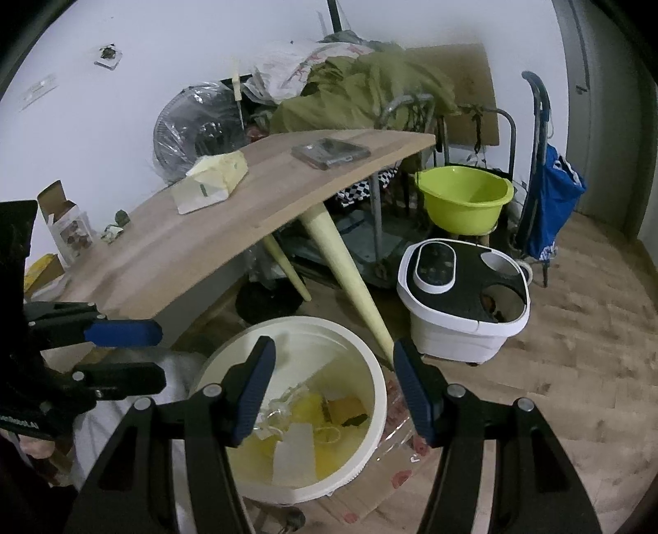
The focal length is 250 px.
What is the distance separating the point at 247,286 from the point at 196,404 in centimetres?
127.3

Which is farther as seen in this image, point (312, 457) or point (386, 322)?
point (386, 322)

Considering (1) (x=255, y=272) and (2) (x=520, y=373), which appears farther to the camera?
(1) (x=255, y=272)

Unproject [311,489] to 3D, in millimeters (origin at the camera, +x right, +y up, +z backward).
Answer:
(-18, -176, -150)

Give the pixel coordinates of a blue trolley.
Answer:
(550, 197)

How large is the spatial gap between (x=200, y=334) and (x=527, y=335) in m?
1.512

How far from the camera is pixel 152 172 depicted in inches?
29.32

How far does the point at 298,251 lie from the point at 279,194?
100.8 centimetres

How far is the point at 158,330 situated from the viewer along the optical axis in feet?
0.448

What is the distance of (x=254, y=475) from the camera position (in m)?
0.212

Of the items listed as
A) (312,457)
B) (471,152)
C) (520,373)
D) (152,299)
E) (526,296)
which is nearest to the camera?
(152,299)

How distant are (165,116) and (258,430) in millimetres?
1012

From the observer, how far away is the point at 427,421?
67 millimetres

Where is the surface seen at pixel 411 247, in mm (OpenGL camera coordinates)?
(251, 85, -771)

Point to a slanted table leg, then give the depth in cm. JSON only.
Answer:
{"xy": [349, 279], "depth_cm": 47.9}

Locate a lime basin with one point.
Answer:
[464, 197]

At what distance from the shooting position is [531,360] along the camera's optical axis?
685 millimetres

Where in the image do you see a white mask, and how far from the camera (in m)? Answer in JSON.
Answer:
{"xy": [294, 452], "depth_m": 0.257}

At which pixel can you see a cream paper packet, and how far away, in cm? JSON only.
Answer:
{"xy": [214, 179], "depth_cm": 29.7}

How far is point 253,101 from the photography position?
76.8 centimetres

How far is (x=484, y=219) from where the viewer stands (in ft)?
2.532

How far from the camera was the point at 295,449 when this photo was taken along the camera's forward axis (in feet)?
0.858

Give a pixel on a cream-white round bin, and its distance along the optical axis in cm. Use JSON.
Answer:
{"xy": [313, 323], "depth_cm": 31.4}
